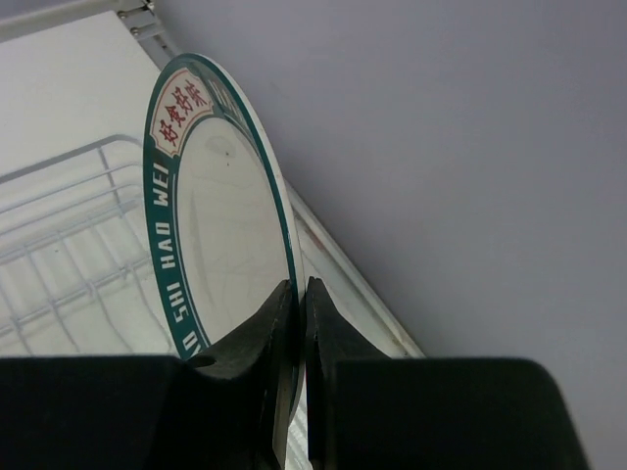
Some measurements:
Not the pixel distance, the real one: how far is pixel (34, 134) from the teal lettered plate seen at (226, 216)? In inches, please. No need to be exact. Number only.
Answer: 13
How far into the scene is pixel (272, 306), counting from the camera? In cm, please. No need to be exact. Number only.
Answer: 11
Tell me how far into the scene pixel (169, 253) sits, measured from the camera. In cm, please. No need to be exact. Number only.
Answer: 26
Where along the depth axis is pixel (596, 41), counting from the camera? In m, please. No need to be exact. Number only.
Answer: 0.20
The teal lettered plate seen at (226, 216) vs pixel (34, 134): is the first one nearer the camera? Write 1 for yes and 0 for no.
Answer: 1
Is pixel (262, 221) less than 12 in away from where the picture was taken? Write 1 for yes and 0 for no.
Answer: 1
